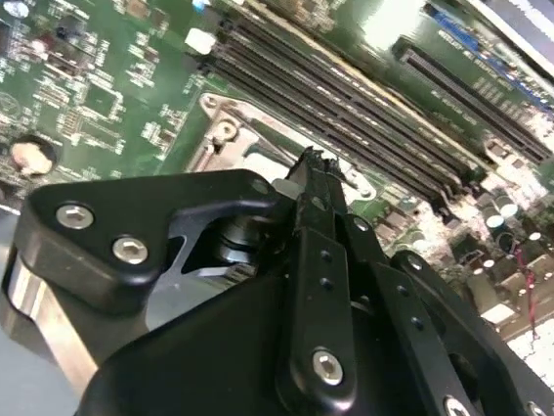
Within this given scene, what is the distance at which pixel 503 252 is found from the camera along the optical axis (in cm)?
20.8

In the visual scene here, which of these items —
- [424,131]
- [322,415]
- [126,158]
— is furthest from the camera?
[126,158]

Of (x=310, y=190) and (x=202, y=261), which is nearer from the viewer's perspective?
(x=202, y=261)

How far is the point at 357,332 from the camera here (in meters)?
0.084

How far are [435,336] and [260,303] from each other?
0.038m

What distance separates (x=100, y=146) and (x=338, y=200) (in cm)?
13.6

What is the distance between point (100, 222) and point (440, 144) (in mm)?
163

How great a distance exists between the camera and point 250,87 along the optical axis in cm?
17.4

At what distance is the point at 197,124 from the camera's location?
191mm

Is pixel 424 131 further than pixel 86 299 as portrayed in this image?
Yes

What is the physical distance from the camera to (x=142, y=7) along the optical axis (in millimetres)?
159

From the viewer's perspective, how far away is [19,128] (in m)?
0.201

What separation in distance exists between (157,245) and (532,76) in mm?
100

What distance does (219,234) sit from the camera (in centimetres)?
10.7

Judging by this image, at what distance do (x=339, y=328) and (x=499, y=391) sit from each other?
4.1 cm

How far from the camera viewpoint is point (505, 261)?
228mm

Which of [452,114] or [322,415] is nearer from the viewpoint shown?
[322,415]

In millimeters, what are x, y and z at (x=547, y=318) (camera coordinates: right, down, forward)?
(149, 61, 208)

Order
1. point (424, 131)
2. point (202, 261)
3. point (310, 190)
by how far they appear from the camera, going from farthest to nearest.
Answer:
point (424, 131) > point (310, 190) > point (202, 261)

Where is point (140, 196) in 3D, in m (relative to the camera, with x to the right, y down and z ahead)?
(-0.030, -0.003, 0.085)

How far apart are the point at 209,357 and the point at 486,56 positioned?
0.534ft

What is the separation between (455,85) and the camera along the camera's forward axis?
160 millimetres

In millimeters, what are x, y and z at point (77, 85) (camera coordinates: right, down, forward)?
(-94, -58, 184)
